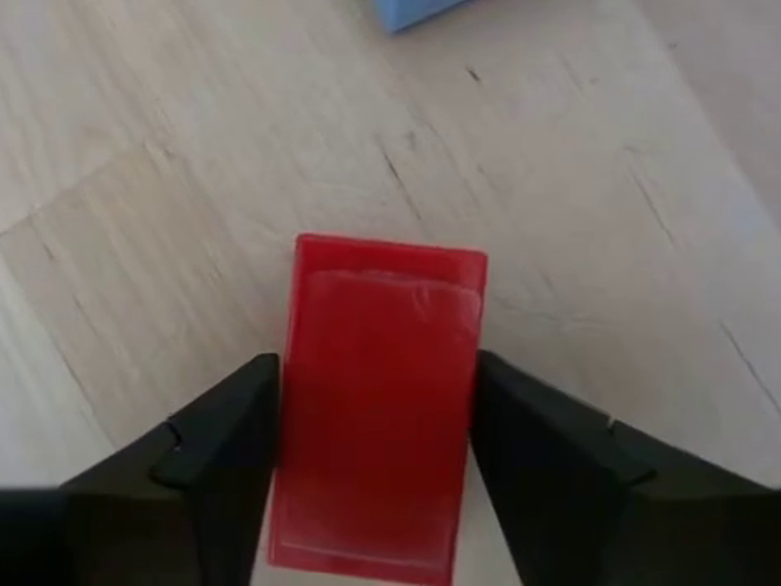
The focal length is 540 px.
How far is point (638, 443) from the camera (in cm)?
6.7
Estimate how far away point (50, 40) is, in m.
0.110
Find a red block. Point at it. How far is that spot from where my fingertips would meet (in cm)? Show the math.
Where the fingertips would meet: pixel (379, 376), depth ≈ 10.9 cm
Red block: pixel (380, 365), depth ≈ 9.0 cm
Ahead = object depth − fingertip depth = 9.0 − 10.9 = -1.9 cm
Right of the fingertips ≈ -0.2 cm
Down from the fingertips ≈ -0.5 cm
Total distance = √(ahead² + right² + down²) = √((-1.9)² + (-0.2)² + (-0.5)²) = 2.0 cm
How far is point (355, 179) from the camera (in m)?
0.105
